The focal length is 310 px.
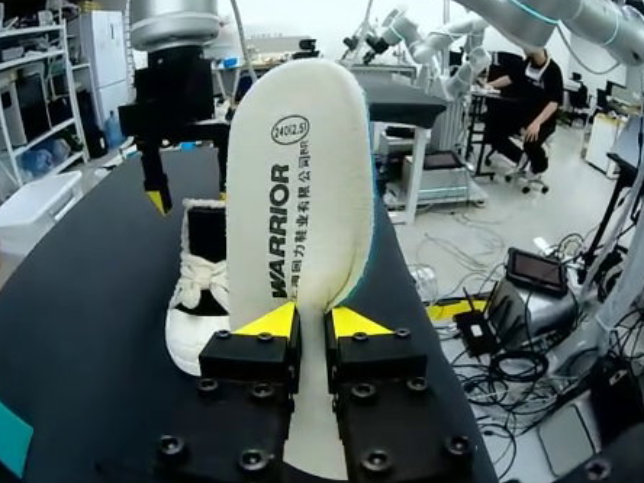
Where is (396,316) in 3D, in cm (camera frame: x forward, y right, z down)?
(34.2, 8.6, 8.9)

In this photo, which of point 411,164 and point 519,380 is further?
point 411,164

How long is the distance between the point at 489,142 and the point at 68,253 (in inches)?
112.64

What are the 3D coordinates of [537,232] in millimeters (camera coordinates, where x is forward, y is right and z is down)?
(1747, 1486, 0)

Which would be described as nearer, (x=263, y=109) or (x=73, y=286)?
(x=263, y=109)

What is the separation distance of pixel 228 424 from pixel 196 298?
23.7cm

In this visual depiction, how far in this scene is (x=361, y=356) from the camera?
0.285ft

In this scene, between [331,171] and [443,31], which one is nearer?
[331,171]

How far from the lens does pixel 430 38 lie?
3.868 ft

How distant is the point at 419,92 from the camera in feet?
5.264

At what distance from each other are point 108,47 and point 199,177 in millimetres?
3951

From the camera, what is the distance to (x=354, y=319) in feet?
0.370

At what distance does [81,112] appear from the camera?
2580mm

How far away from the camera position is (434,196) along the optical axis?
6.072 feet

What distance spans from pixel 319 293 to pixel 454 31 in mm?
1521

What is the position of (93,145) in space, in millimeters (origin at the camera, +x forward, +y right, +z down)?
(2816, -2767, -1041)

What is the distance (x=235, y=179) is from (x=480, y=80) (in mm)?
2748

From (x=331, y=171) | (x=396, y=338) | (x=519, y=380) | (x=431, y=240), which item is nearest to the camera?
(x=396, y=338)

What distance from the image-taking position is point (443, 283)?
1.439 meters

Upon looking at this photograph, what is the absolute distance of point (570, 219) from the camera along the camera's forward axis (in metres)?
1.847

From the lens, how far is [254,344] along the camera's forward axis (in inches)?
3.61

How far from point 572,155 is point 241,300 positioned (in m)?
4.467

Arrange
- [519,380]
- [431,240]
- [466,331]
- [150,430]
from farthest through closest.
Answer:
[431,240], [466,331], [519,380], [150,430]
